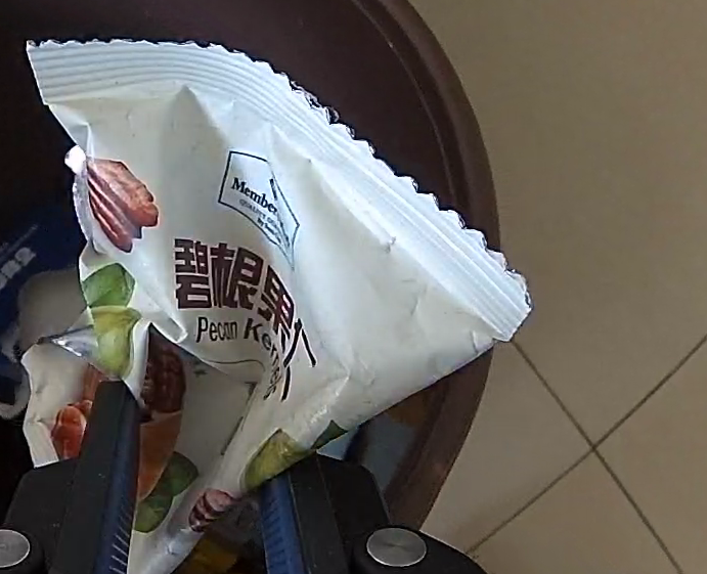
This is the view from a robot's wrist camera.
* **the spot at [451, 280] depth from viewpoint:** 0.09 meters
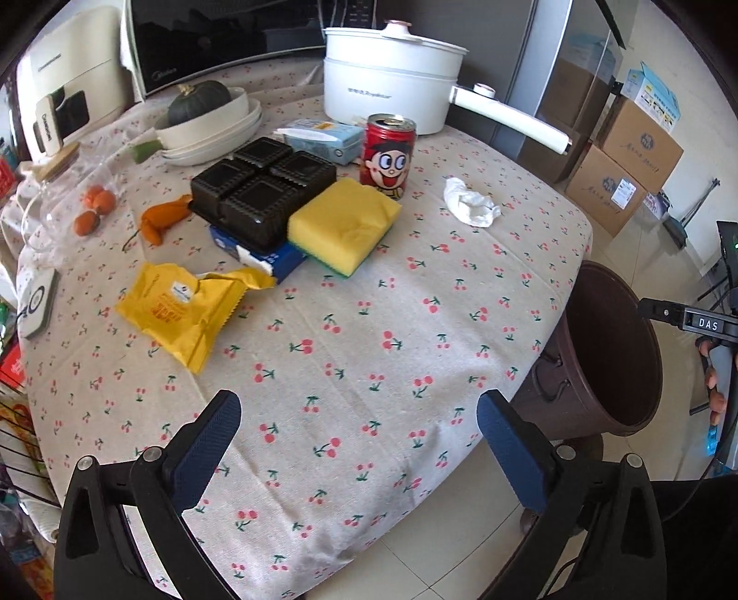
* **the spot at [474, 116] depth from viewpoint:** 0.49 meters
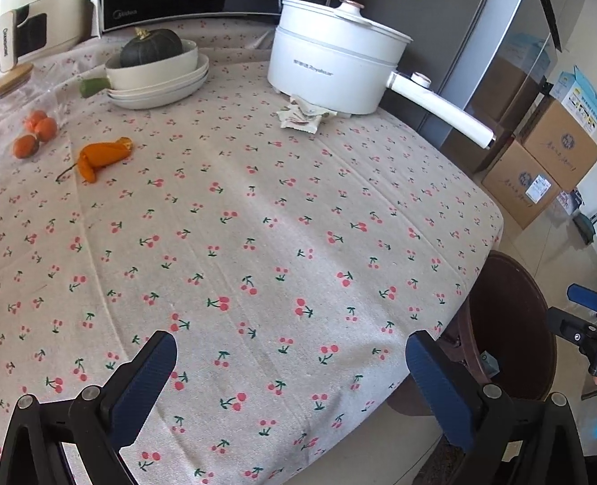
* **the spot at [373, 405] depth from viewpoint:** 0.18 meters
